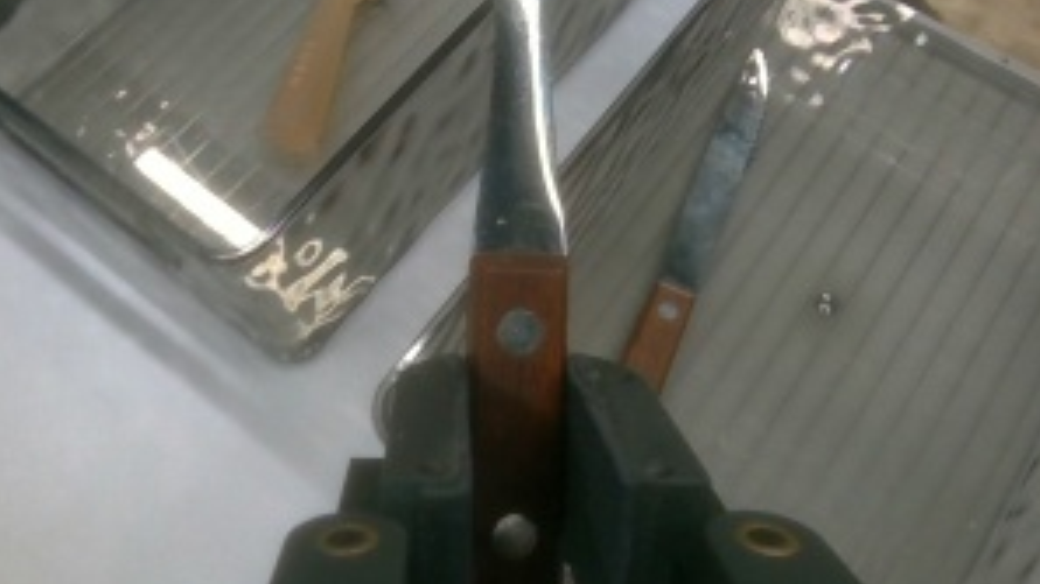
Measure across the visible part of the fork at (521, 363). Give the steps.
Real span ≈ 1.1 cm
Opposite edges: (469, 363), (567, 364)
Apparent span = sqrt((567 - 469)^2 + (364 - 363)^2) = 98 px
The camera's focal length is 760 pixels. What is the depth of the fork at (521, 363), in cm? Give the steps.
Distance from the camera = focal length * real span / apparent span = 760 * 1.1 / 98 = 8.5 cm
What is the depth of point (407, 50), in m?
0.275
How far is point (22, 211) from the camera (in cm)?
25.7
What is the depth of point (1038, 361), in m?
0.239
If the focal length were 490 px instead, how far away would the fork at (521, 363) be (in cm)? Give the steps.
Distance from the camera = focal length * real span / apparent span = 490 * 1.1 / 98 = 5.5 cm
